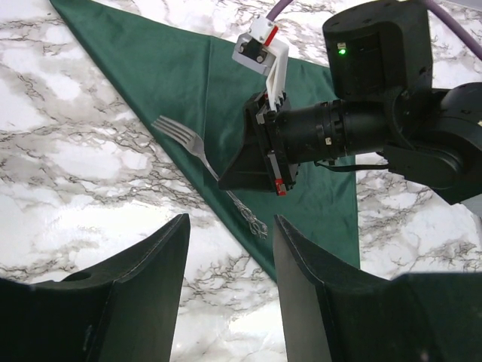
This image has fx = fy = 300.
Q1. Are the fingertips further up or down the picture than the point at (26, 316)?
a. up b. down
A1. a. up

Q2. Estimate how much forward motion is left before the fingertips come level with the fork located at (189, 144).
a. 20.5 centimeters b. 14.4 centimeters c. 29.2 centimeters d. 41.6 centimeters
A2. a. 20.5 centimeters

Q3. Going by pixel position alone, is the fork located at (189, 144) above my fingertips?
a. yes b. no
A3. a. yes

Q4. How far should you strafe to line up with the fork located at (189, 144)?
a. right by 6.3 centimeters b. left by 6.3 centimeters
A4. b. left by 6.3 centimeters

